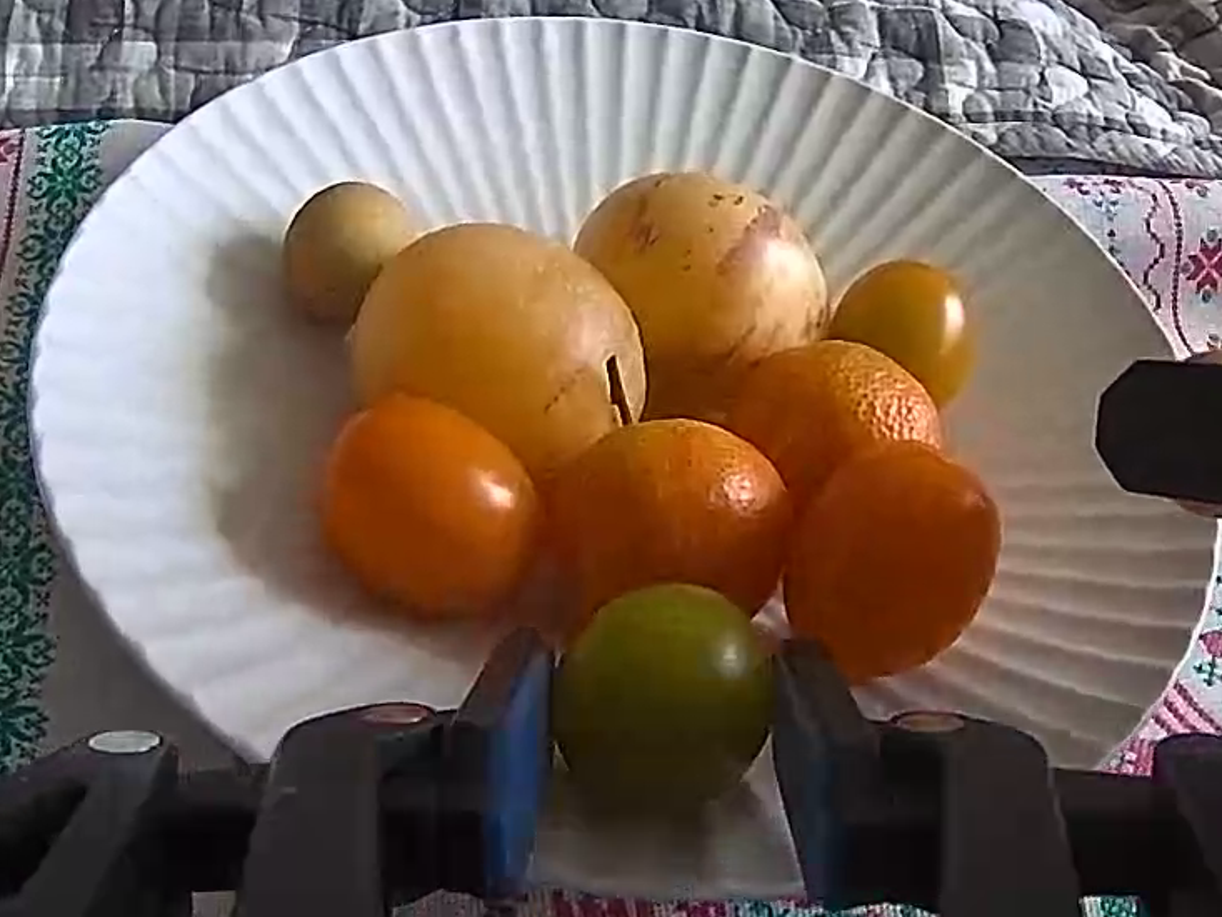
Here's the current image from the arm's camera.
Hit the orange tomato located at (424, 504) sideways toward the nearest side edge of the frame. Which way is that, left or right? Left
Reading the image from its right edge, does the orange tomato located at (424, 504) come later than the green tomato located at (664, 684)? Yes
If you index the photo as a matrix with rows counted from the top, does the tan round fruit located at (489, 324) sit in a later row than the orange tomato located at (424, 504)? No
